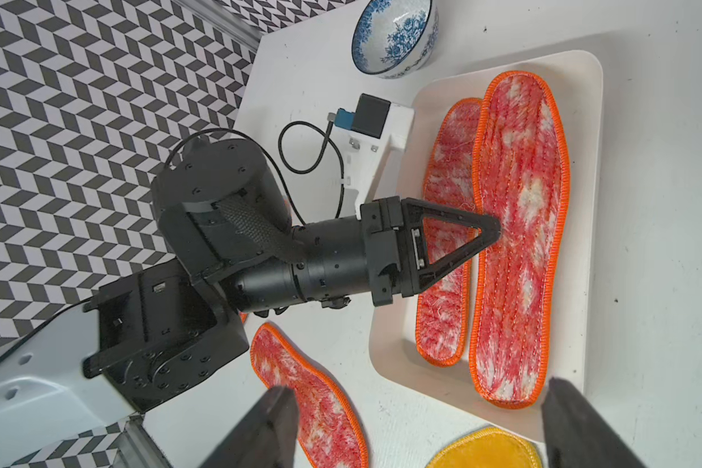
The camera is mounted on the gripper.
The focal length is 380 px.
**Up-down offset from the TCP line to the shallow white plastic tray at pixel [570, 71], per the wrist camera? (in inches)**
That's 0.8 inches up, gripper frame.

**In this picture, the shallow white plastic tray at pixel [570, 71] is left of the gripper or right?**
I'm going with right.

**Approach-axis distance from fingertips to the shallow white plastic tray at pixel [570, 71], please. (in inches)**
10.6 inches forward.

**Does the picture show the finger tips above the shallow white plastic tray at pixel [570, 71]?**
No.

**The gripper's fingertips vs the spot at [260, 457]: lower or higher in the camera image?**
In the camera image, the gripper's fingertips appear higher than the spot at [260, 457].

